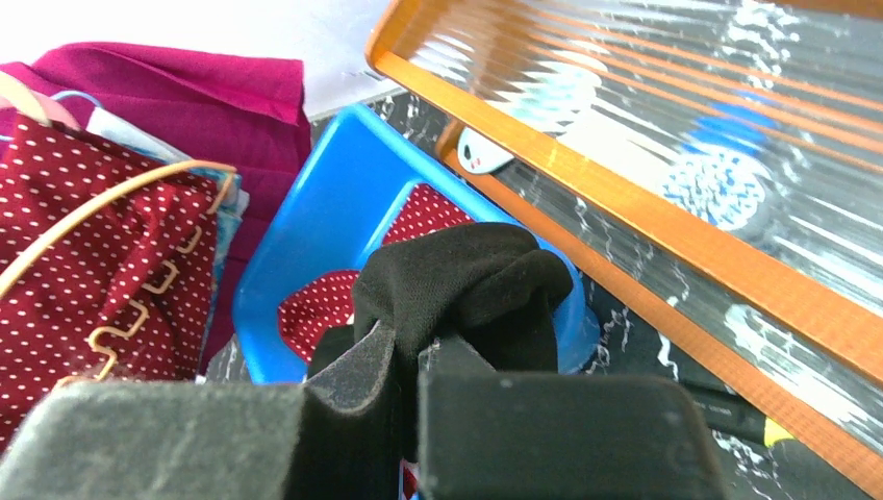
Estimate how much forward motion is left before the fingertips come level with the blue bin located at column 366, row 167. Measure in cm. Roughly is fine. Tell me briefly.
Answer: Roughly 36 centimeters.
From the jaws, how far left or right is the blue bin? Measure in cm. Roughly is fine. Tell me briefly.
Answer: 8 centimeters to the left, roughly.
